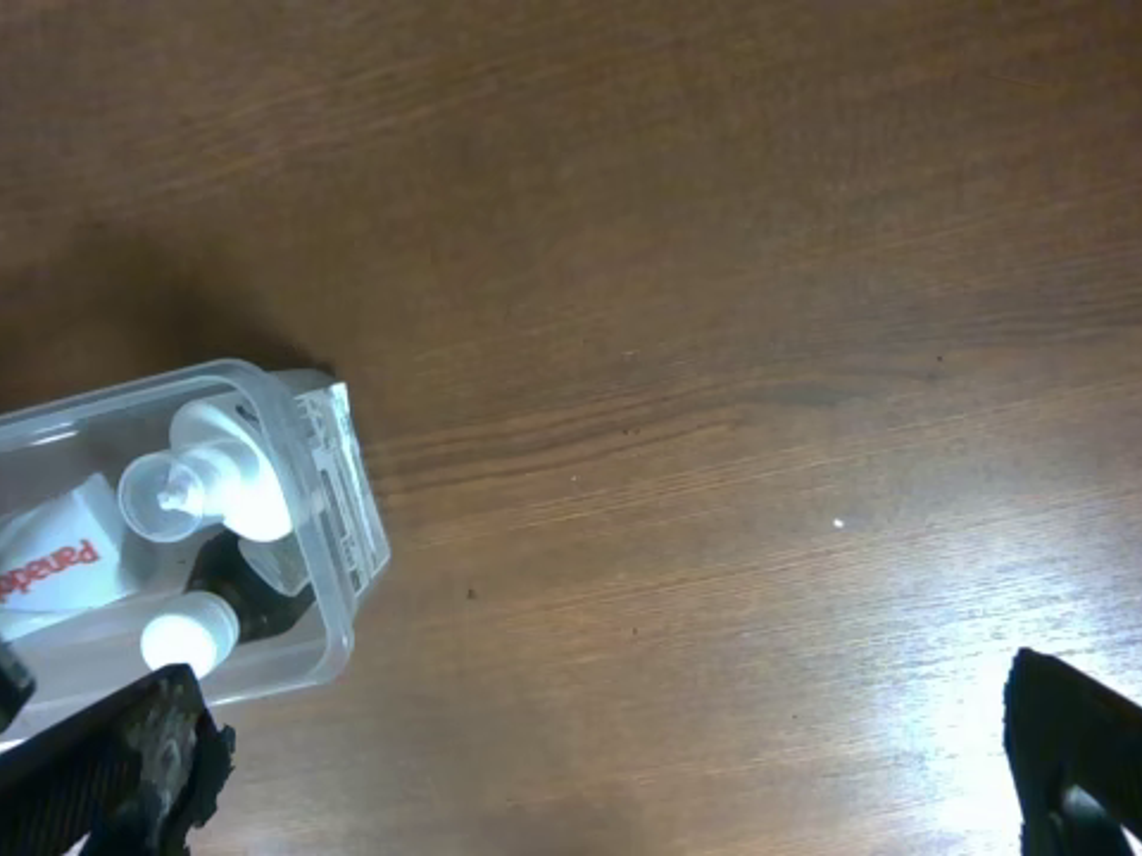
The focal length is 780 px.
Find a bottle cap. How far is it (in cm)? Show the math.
Position in the image: (189, 638)
Edges: (165, 611), (217, 663)
Size in the image = √((217 − 165)² + (663 − 611)²) = 74 px
Real size ≈ 2.8 cm
Distance from the camera = focal length × real size / size in the image = 780 × 2.8 / 74 = 29.5 cm
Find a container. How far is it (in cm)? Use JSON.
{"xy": [8, 462], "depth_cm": 40.7}
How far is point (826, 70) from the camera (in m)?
0.35
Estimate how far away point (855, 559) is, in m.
0.38
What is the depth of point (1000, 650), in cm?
38.3
